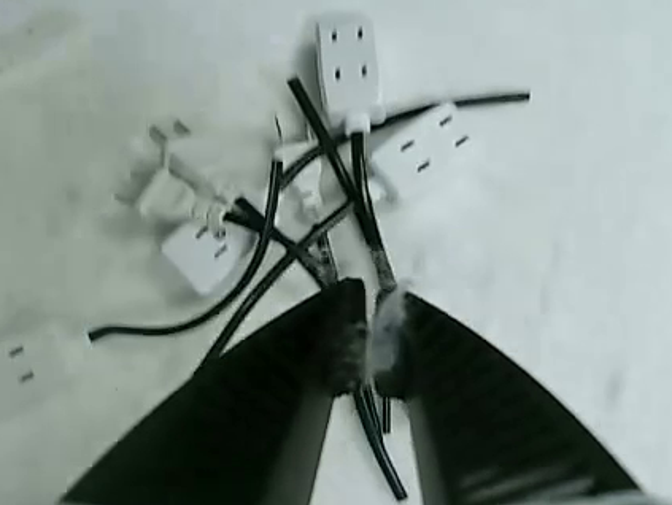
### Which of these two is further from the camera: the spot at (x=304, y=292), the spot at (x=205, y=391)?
The spot at (x=304, y=292)

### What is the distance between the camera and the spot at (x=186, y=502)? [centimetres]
8.7 cm

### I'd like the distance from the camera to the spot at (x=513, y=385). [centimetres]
10.9 cm

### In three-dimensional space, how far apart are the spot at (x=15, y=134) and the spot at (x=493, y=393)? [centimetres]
32.0 cm

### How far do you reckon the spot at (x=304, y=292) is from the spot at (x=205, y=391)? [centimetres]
22.6 cm

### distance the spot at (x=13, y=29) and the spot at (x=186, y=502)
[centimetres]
34.6 cm

